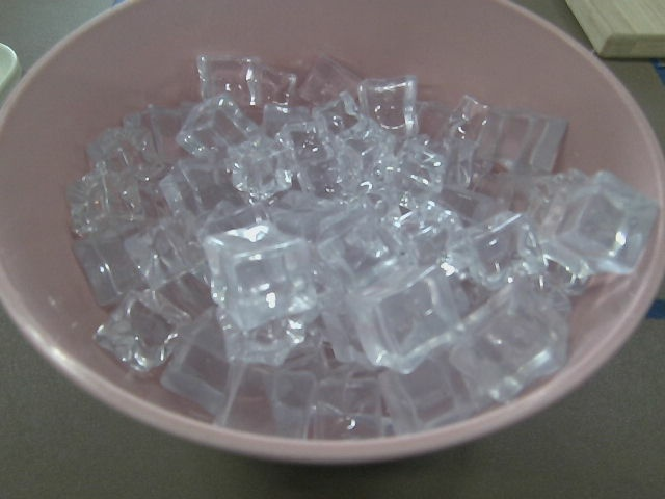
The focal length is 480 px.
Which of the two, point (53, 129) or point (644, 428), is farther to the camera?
point (644, 428)

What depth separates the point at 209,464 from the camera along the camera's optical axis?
181mm

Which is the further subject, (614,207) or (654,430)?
(654,430)

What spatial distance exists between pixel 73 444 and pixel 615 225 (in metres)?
0.20

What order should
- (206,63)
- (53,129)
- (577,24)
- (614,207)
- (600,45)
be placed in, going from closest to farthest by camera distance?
(614,207), (53,129), (206,63), (600,45), (577,24)

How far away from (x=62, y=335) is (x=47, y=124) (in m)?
0.09

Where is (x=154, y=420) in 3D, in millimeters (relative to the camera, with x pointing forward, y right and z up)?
(95, -35, -33)

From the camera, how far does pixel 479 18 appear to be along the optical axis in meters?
0.20

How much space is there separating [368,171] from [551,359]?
10.2cm

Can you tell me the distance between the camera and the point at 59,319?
0.12 metres

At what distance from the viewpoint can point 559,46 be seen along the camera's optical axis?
183 millimetres

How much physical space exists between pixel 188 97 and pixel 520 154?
5.78 inches

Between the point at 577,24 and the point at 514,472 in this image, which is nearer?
the point at 514,472

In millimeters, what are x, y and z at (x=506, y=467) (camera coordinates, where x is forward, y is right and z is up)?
(184, 66, -82)

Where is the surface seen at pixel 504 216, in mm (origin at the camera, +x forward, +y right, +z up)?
(156, 55, 11)

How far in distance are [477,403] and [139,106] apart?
0.17m

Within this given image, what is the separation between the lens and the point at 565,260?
5.58 inches

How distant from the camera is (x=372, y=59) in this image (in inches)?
9.39

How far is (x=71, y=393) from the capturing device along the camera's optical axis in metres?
0.19

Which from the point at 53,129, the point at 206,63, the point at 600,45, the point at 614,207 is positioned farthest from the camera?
the point at 600,45

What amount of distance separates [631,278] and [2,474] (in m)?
0.22

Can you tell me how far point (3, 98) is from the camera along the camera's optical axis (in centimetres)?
29.0

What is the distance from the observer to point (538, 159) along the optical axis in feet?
0.63
